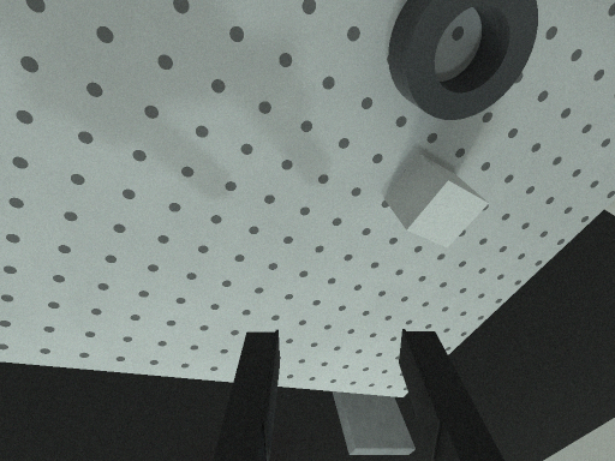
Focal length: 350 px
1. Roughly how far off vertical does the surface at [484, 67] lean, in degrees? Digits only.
0
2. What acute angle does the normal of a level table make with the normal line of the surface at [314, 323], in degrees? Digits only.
0
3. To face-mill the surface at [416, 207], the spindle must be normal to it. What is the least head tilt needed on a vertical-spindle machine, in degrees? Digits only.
89
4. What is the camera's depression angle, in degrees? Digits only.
52
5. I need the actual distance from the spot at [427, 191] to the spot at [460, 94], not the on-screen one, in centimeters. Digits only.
4.5
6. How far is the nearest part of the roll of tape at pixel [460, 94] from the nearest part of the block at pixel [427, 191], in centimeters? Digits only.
2.4
